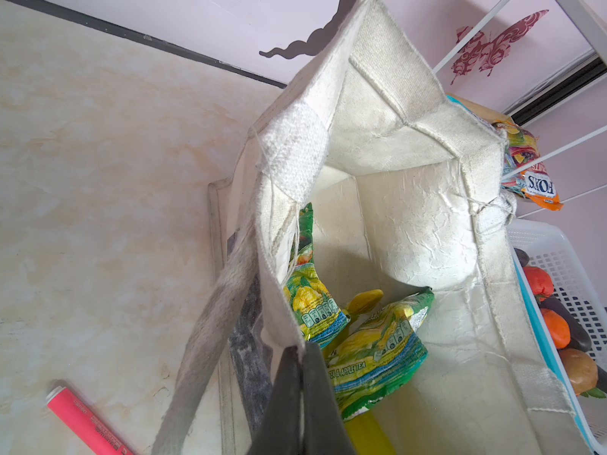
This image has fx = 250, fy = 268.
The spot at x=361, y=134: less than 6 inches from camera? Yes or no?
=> No
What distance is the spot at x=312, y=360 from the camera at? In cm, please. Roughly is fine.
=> 8 centimetres
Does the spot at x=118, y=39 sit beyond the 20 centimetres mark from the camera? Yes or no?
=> Yes
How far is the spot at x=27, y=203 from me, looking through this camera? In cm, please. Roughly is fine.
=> 27 centimetres
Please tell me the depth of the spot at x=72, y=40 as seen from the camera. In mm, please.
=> 352 millimetres
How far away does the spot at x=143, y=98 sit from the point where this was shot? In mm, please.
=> 371 millimetres
